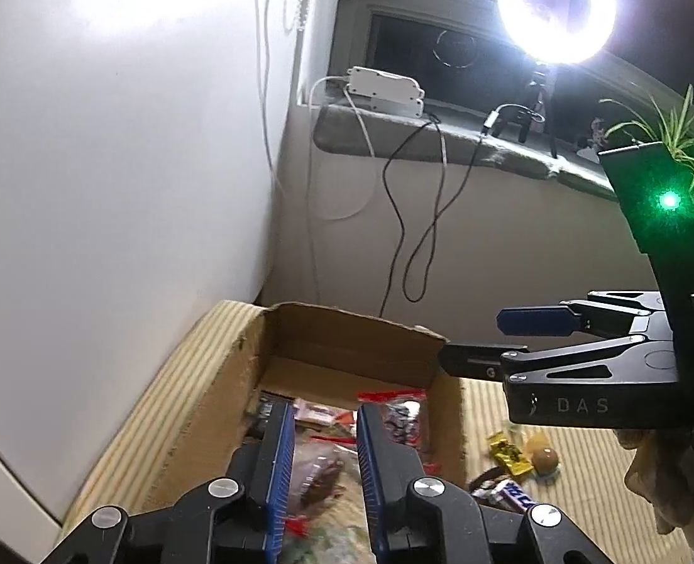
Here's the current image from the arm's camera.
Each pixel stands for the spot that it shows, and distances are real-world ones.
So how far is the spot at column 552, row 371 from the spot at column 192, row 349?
12.9 inches
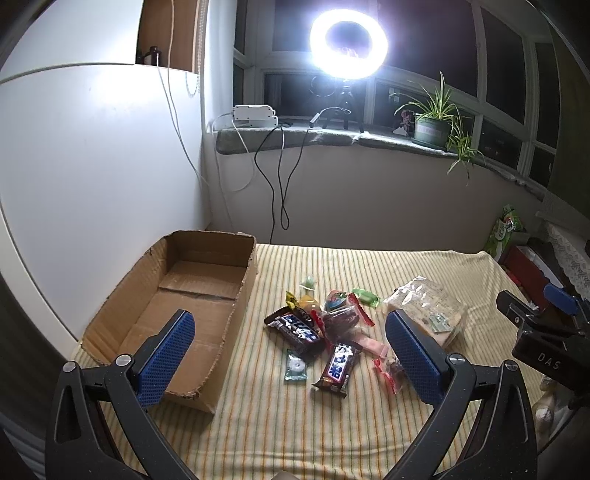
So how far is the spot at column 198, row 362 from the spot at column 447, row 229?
35.8 inches
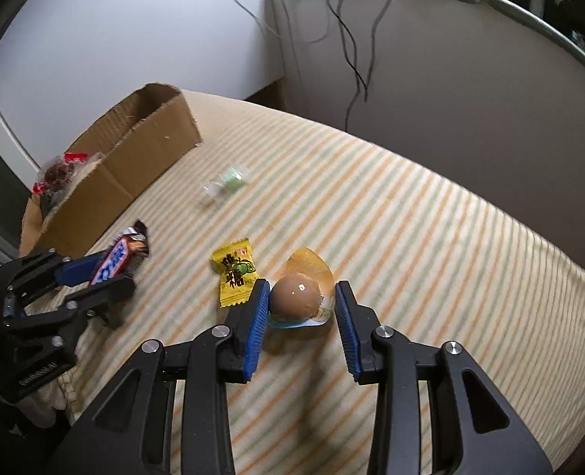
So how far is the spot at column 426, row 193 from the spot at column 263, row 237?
5.1 inches
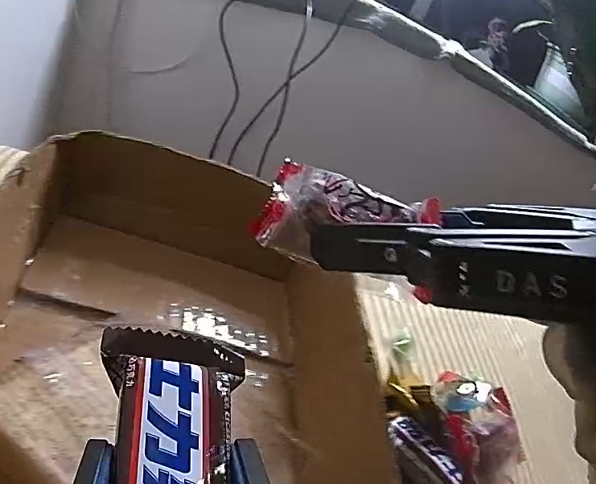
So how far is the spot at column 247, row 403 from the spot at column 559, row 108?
31.8 inches
